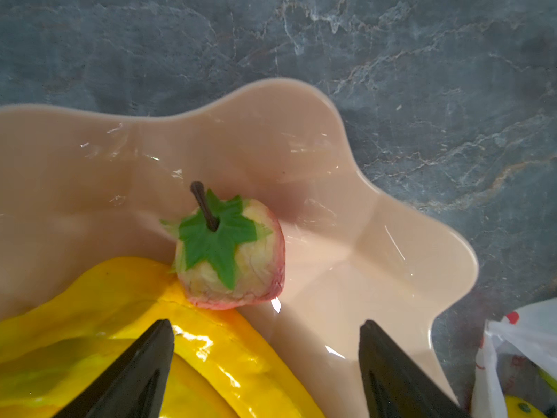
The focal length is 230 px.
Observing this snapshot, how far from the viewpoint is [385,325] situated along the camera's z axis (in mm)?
141

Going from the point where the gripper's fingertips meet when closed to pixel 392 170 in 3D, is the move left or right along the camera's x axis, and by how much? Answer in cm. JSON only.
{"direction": "right", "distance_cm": 8.6}

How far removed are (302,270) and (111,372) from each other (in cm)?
10.9

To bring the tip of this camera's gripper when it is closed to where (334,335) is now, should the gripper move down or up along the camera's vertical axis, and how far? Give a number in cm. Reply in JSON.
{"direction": "down", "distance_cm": 3.0}

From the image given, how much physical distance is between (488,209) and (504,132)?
0.054 m

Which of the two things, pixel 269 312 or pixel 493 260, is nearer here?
pixel 269 312

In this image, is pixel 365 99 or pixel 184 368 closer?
pixel 184 368

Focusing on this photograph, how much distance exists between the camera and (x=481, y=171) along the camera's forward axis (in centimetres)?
18.2

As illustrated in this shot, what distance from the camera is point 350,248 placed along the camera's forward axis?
0.136 m

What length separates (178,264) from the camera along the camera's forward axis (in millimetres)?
93

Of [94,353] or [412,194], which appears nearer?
[94,353]

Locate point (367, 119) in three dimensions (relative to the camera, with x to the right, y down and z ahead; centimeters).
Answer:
(5.8, -5.5, 15.6)

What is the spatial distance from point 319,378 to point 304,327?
0.032 meters

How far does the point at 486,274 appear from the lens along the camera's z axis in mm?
203

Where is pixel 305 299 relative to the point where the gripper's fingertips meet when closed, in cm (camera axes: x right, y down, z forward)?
(2.5, 0.8, 6.4)

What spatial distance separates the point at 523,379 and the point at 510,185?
0.176 meters

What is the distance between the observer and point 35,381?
9.0 centimetres

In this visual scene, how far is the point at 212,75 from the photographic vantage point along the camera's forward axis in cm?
13.2

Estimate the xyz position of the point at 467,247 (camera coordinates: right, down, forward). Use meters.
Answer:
(0.078, 0.015, 0.103)

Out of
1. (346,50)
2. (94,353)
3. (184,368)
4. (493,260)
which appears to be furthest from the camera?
(493,260)

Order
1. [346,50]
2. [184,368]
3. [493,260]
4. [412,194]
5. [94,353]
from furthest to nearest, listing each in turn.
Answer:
[493,260]
[412,194]
[346,50]
[184,368]
[94,353]

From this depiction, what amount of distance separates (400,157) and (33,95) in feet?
0.732

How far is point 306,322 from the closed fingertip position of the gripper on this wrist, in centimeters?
7.7

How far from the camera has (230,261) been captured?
0.291 feet

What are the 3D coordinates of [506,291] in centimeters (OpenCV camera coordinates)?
(19.0, 6.4, 21.1)

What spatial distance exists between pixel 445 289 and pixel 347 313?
0.186 feet

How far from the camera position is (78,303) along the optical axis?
9.9cm
